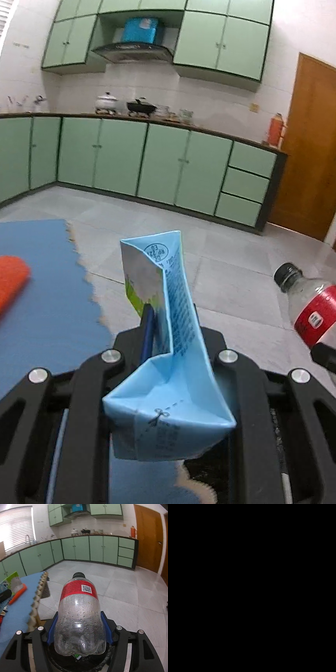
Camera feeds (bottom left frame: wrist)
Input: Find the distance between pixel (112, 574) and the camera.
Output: 58.6 inches
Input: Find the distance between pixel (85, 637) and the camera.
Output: 2.7 inches
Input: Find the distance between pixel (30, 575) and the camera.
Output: 18.3 inches
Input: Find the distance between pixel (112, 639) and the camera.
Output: 2.4 inches
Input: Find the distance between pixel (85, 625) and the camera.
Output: 3.1 inches
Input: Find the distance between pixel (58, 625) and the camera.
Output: 3.2 inches
